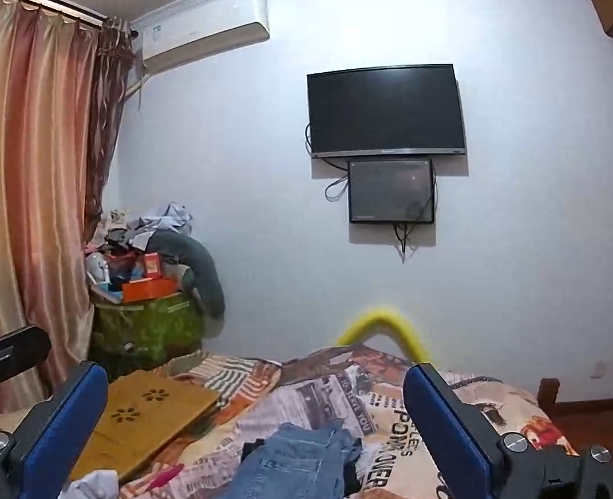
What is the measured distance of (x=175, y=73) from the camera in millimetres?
1968

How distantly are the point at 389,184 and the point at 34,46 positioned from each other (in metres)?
2.108

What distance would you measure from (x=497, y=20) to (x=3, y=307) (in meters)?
2.849

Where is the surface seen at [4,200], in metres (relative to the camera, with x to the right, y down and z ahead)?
(-1.434, -0.266, 1.237)

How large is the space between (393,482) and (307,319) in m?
1.355

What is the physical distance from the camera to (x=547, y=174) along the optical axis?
1.392m

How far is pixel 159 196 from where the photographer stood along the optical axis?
205.1 centimetres

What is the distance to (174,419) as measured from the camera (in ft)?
2.575

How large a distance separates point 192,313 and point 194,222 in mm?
531

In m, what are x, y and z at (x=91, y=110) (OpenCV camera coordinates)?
(-1.324, -0.915, 1.827)

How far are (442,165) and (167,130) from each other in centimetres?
160.4

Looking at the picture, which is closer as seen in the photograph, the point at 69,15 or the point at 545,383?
the point at 545,383

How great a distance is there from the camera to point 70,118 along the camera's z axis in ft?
5.423

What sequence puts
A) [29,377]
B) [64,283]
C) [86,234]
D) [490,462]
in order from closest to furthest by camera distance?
[490,462]
[29,377]
[64,283]
[86,234]

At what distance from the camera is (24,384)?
119.5cm

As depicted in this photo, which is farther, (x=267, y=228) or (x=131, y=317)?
(x=267, y=228)

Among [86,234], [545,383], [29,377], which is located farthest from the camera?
[86,234]

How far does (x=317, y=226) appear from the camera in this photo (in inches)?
69.43

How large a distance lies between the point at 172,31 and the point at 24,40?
3.040ft

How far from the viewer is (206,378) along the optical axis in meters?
1.095

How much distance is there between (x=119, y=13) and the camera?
1850mm

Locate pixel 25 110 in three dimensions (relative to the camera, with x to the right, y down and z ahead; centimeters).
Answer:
(-146.0, -78.6, 134.3)

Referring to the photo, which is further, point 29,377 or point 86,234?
point 86,234
